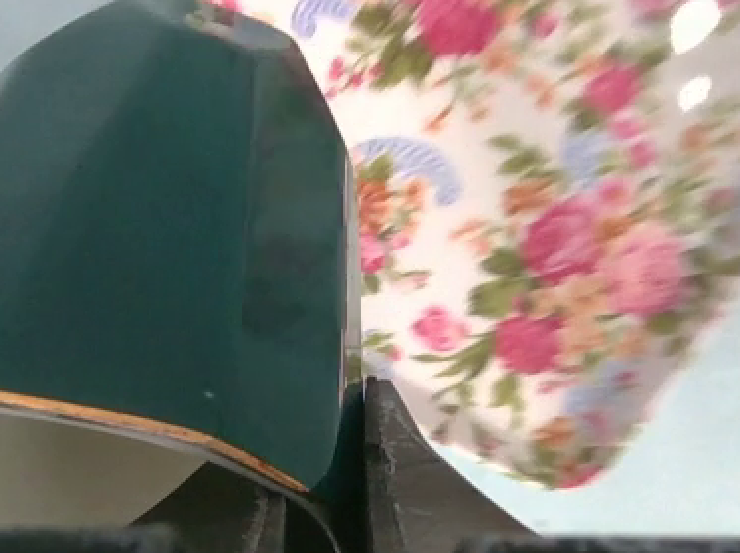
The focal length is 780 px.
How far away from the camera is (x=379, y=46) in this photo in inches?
10.20

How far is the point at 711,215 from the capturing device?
0.28 m

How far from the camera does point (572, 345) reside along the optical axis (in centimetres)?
29.1

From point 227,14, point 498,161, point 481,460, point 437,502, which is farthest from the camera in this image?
point 481,460

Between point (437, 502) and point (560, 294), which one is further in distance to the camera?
point (560, 294)

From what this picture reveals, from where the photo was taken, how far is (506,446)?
29.8cm

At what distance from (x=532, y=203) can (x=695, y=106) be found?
0.06m

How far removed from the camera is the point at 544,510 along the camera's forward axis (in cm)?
31.6

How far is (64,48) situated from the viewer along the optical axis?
13.0 cm

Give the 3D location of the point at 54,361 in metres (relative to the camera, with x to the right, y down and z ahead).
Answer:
(-0.035, 0.010, 0.085)

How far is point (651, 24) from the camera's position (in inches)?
10.04

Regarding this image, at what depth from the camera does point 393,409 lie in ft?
0.41

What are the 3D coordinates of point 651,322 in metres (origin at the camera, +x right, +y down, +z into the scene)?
(0.103, 0.017, 0.287)

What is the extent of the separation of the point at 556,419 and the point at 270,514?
23.5 cm

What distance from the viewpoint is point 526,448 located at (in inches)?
11.82

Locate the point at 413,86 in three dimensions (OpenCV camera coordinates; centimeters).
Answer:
(1.5, -6.4, 26.3)

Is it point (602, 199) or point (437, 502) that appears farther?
point (602, 199)

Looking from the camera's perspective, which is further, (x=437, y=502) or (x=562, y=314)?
(x=562, y=314)

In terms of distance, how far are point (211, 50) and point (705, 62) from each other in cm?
18.7

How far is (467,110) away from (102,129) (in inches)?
6.77

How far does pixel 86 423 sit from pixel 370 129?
198mm

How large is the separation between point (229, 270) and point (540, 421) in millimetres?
221

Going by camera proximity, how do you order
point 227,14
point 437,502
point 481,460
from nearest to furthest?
1. point 437,502
2. point 227,14
3. point 481,460
